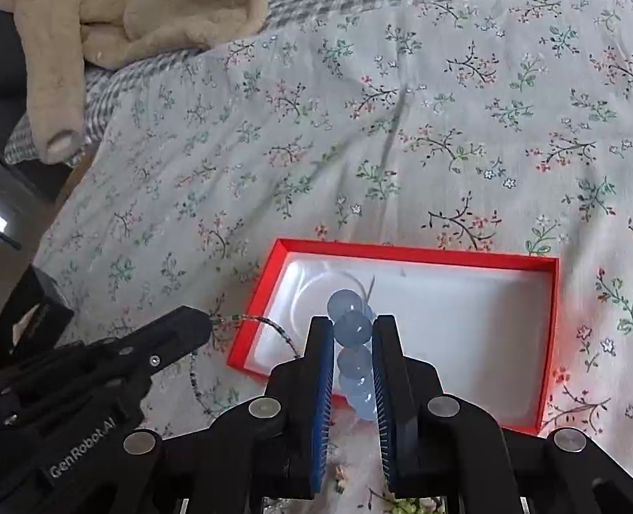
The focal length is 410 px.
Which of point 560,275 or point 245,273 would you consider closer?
point 560,275

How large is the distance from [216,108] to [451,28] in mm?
327

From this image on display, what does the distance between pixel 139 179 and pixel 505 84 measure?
45.6cm

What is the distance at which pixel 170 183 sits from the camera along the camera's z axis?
463mm

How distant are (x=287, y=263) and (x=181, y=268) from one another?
0.155m

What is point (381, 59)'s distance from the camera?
0.408 meters

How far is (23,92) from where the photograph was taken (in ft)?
3.178

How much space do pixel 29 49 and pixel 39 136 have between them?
25.1 cm

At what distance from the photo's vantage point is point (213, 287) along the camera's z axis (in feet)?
1.134

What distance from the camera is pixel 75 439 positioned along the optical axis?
0.105 meters

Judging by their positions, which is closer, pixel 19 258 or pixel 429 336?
pixel 429 336

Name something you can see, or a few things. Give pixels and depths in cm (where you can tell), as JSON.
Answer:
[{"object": "pale blue bead bracelet", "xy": [353, 355]}, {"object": "white liner", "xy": [485, 333], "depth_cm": 20.4}, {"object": "thin beaded bangle", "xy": [246, 335]}]

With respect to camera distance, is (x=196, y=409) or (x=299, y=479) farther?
(x=196, y=409)

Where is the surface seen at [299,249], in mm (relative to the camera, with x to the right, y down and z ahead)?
(-11, -5, 275)

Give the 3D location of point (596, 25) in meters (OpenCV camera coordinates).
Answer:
(0.279, -0.230, 0.294)

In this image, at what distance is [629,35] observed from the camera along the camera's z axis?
27.4cm

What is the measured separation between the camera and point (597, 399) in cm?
18.8

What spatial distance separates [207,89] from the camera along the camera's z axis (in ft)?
1.759
